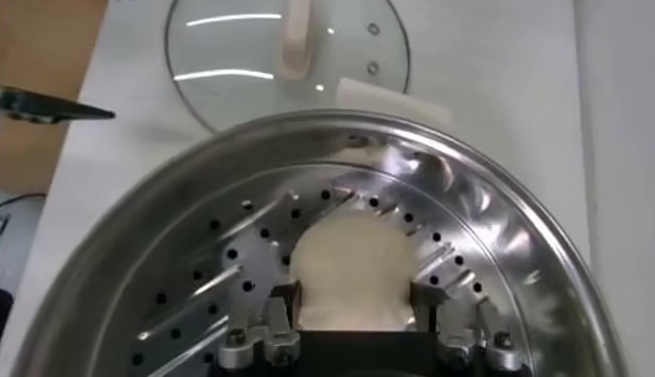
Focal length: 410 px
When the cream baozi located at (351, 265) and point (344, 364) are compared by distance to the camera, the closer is point (344, 364).
